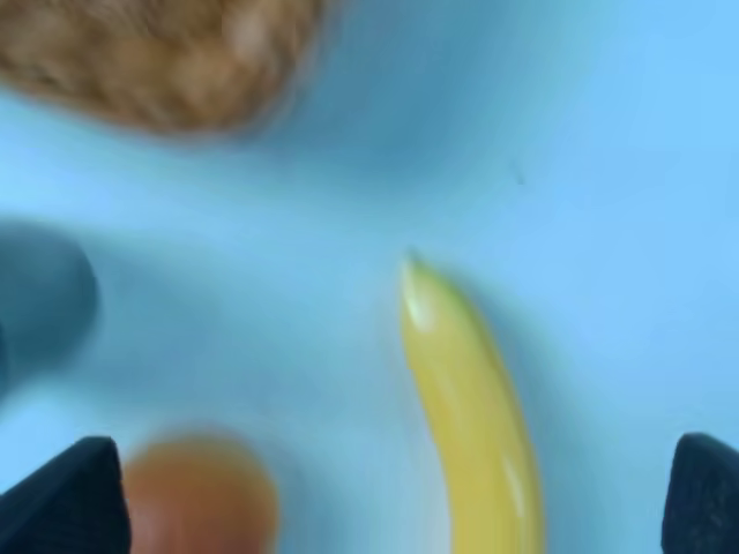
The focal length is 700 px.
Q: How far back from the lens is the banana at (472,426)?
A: The banana at (472,426) appears at a camera distance of 0.277 m.
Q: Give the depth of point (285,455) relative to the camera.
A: The distance between the lens and point (285,455) is 0.301 m.
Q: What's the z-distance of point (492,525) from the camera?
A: From the viewpoint of this photo, point (492,525) is 0.279 m away.
